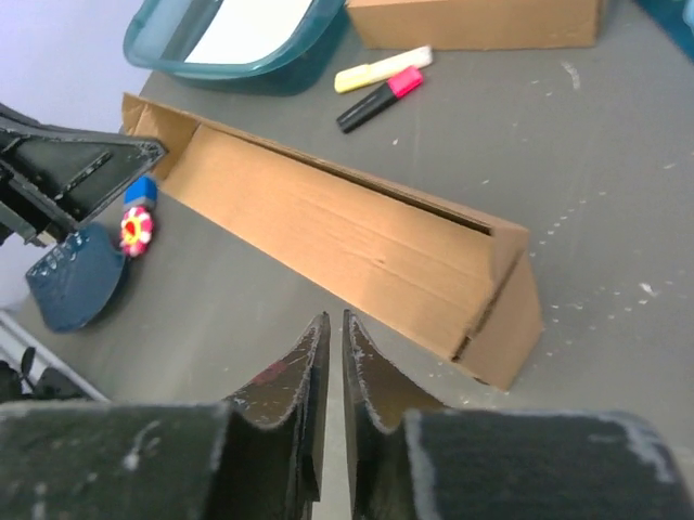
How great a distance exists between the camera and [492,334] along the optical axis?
8.62 inches

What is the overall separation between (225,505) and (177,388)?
500 millimetres

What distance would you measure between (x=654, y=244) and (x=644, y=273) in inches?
0.99

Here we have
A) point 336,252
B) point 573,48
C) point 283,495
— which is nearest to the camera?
point 283,495

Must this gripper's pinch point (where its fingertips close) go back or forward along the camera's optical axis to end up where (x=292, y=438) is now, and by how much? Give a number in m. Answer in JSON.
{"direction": "back", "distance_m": 0.104}

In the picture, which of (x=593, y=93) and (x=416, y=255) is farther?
(x=593, y=93)

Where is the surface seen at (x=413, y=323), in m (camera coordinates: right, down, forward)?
(0.031, 0.028, 0.197)

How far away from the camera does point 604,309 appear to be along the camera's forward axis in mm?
328

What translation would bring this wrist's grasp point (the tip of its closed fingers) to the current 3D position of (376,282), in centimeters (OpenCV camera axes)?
(1.9, -1.1, 6.3)

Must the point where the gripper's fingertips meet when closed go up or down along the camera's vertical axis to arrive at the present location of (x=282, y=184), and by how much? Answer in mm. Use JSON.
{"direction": "up", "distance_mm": 69}

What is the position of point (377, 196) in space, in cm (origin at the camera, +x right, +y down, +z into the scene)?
(1.7, -3.6, 22.8)

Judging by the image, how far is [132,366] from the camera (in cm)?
52.1

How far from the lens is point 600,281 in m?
0.336

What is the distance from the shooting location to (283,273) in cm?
47.1

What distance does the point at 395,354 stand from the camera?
1.269 feet

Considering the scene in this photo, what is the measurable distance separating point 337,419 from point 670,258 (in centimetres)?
30.3

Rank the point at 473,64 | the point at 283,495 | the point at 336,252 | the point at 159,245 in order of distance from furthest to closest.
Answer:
the point at 159,245 > the point at 473,64 > the point at 336,252 > the point at 283,495

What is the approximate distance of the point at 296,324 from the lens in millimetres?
442

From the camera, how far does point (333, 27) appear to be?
524 millimetres

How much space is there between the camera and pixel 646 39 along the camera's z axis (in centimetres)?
38.4

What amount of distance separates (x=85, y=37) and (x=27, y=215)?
1.818 feet

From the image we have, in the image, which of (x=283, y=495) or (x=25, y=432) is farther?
(x=283, y=495)

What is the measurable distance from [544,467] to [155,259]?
0.603 metres

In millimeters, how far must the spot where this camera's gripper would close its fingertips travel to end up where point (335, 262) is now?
80

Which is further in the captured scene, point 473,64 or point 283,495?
point 473,64

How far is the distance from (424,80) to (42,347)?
0.636m

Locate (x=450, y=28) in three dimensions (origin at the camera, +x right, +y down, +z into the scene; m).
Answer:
(0.110, -0.250, 0.448)
